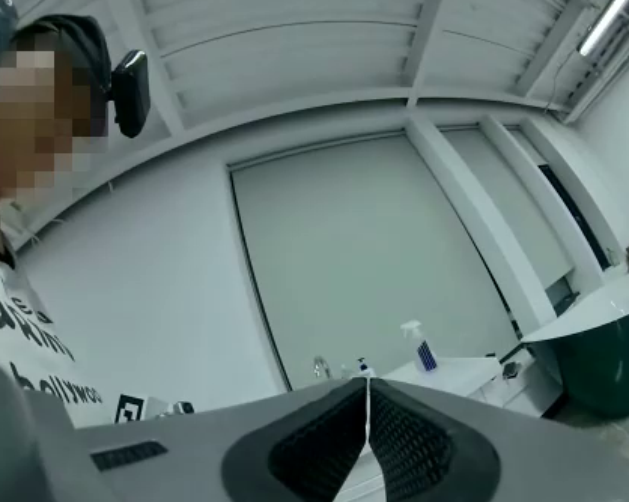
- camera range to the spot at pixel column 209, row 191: 143 centimetres.
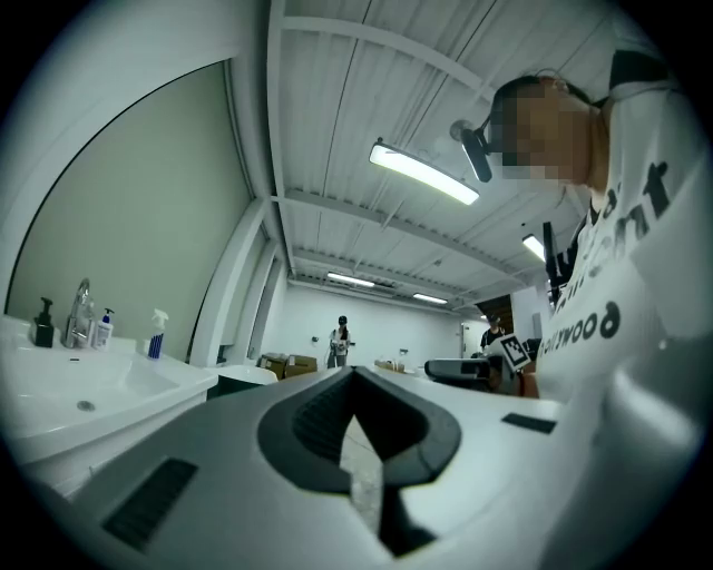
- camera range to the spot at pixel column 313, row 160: 155 centimetres.
